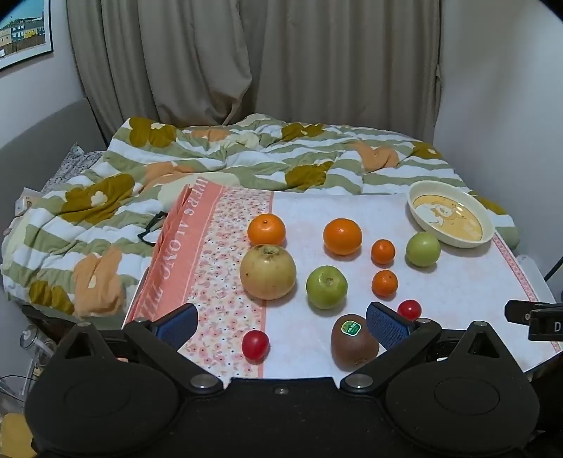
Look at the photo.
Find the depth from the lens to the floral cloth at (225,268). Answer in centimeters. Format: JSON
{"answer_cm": 38.3}

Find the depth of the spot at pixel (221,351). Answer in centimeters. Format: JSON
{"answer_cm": 28.9}

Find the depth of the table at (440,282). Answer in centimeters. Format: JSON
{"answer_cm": 34.8}

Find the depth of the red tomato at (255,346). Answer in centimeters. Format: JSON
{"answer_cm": 27.3}

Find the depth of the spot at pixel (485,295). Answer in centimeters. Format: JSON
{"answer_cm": 32.1}

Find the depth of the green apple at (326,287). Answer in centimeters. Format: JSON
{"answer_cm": 30.3}

